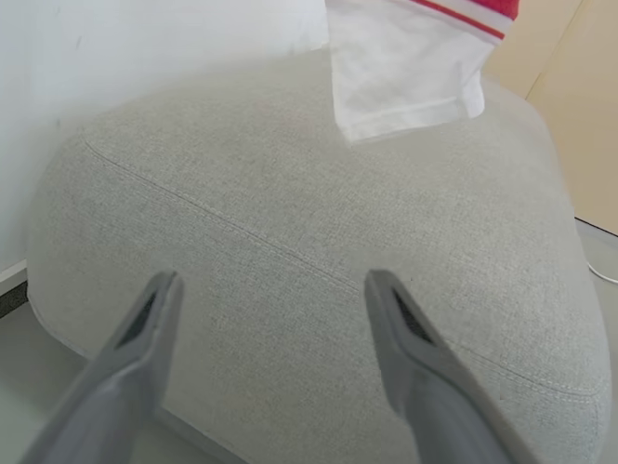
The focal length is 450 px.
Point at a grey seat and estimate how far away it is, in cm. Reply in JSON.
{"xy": [210, 185], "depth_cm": 39.0}
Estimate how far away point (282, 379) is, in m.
0.37
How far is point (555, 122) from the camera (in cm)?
141.1
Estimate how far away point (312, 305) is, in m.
0.35
